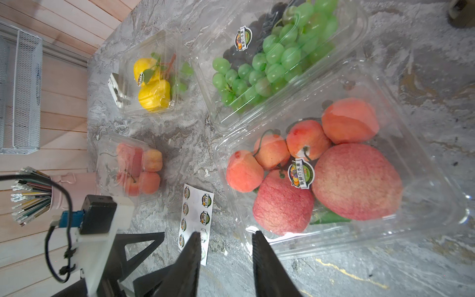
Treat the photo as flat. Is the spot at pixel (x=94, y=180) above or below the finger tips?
above
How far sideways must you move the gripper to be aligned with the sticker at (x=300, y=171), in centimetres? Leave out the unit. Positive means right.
6.3
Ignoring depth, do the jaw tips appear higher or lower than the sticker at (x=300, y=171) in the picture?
lower
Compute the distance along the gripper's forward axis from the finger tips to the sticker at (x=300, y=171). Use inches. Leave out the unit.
2.3
